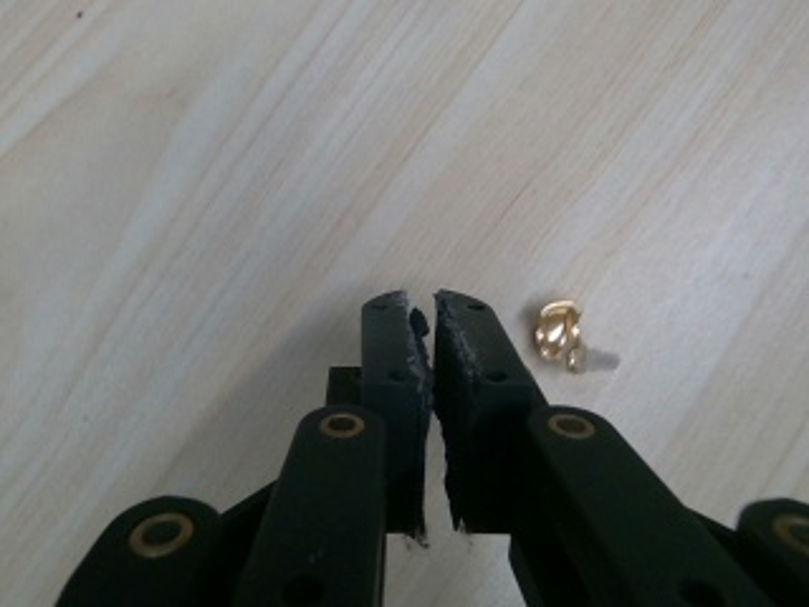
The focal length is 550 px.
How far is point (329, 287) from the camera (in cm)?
12.1
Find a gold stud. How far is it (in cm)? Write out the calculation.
Position in the image: (557, 337)
Edge pixels: (561, 302), (561, 360)
Span in the image = 360 − 302 = 58 px
Real span ≈ 1.3 cm
Distance = focal length × real span ÷ span in the image = 550 × 1.3 ÷ 58 = 12.3 cm
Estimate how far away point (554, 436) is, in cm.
6.9
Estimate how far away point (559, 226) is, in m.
0.12
